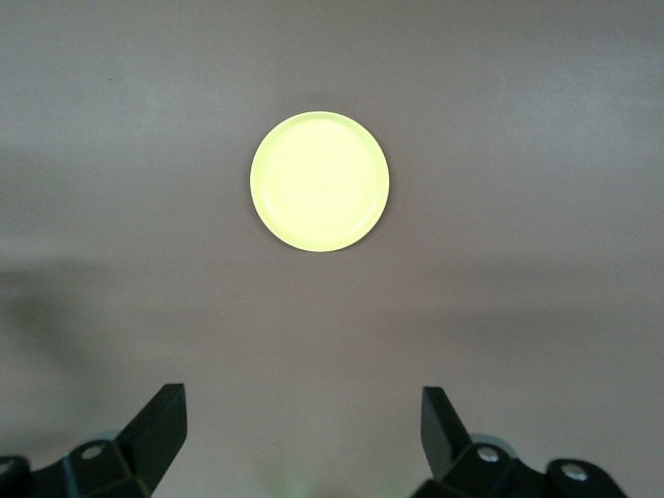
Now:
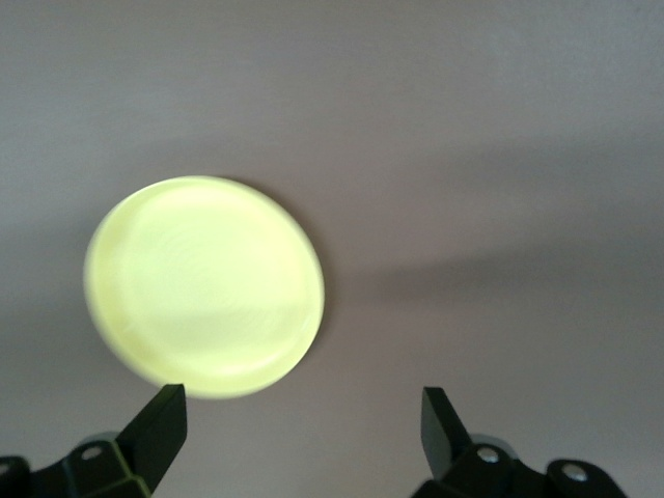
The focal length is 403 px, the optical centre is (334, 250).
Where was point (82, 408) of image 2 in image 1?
[213, 254]
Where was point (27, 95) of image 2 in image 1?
[242, 53]
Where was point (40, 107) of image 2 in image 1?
[247, 61]
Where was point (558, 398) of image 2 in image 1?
[513, 287]
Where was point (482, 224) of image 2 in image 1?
[483, 170]
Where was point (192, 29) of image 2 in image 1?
[345, 35]
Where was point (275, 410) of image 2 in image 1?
[340, 272]
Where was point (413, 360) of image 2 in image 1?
[431, 249]
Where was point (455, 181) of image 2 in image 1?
[471, 143]
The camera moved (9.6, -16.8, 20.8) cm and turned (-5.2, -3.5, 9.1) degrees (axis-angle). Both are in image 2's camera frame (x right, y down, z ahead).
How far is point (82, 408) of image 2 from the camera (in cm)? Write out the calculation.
Same point in image 1: (213, 254)
Lens distortion: small
Corrected for the turn = (213, 254) rotated by (5.2, 3.5, -9.1) degrees = (238, 235)
Disparity in y = 235 - 408 = -173 px
Pixels from centre = 235 - 250 = -15 px
Depth = (focal length × move down - pixels from centre × move ahead) / disparity = (403 × (-16.8) - (-15) × 20.8) / (-173) = (-6770.4 - (-312)) / (-173) = -6458.4 / (-173) = 37.3 cm
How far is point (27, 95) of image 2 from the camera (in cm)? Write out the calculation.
Same point in image 1: (242, 53)
Lens distortion: small
Corrected for the turn = (242, 53) rotated by (5.2, 3.5, -9.1) degrees = (230, 25)
Disparity in x = 230 - 27 = 203 px
Pixels from centre = 230 - 334 = -104 px
Depth = (focal length × move right - pixels from centre × move ahead) / disparity = (403 × 9.6 - (-104) × 20.8) / 203 = (3868.8 - (-2163.2)) / 203 = 6032 / 203 = 29.7 cm
